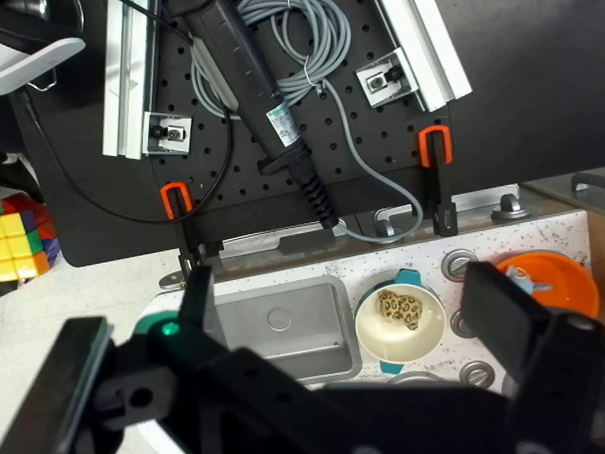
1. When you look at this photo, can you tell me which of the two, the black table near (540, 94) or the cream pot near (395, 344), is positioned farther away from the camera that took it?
The cream pot
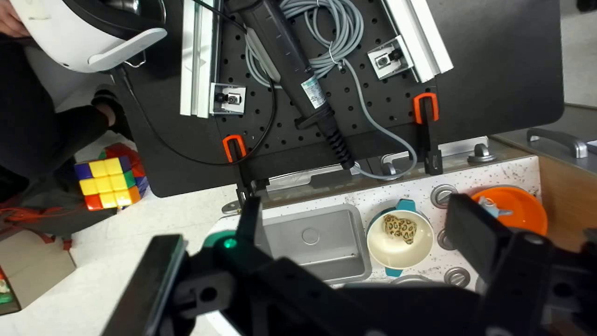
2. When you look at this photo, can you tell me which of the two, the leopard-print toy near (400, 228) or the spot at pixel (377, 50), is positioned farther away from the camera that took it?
The leopard-print toy near (400, 228)
